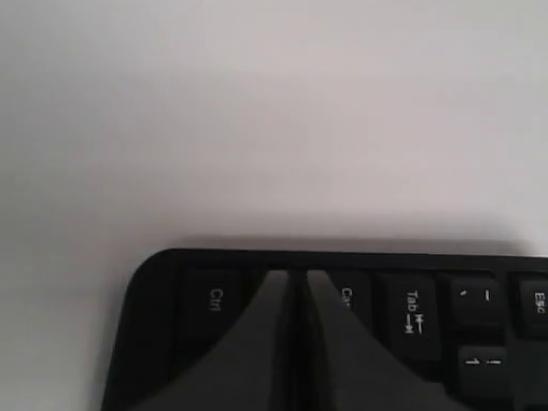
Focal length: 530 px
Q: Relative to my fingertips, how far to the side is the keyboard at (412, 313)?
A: Right by 3.4 centimeters
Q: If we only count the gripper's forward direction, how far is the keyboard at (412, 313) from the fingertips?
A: 2.9 centimeters
